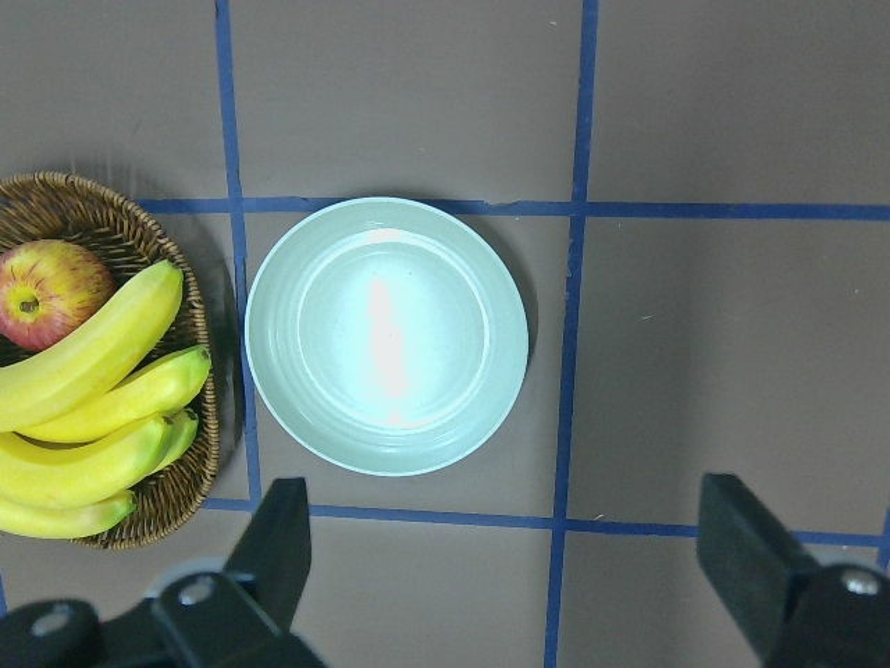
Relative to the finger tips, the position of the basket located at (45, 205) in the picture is higher.
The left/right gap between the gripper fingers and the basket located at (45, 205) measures 0.303 metres to the left.
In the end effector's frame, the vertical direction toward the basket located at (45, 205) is up.
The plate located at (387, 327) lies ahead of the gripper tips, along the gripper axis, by 0.305 metres.
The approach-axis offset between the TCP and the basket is 0.302 metres.
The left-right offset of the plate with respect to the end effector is 0.067 metres to the left.
